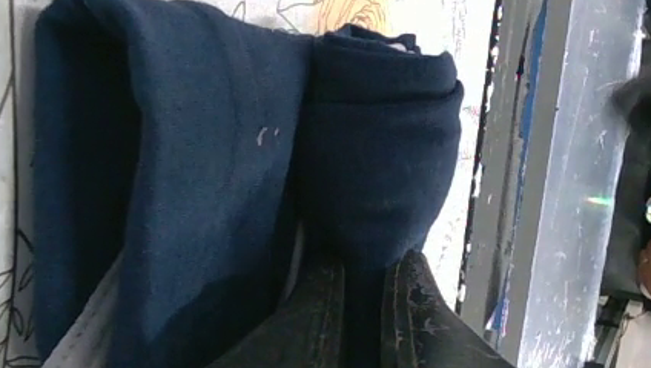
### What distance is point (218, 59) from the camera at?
0.098 m

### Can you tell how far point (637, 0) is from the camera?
0.617 m

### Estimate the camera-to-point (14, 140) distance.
0.090 m

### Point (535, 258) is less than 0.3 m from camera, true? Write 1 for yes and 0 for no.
0

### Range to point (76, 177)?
0.094 m

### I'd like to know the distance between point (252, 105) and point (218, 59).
0.011 m

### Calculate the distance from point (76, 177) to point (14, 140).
0.009 m

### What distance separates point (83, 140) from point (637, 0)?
0.646 m

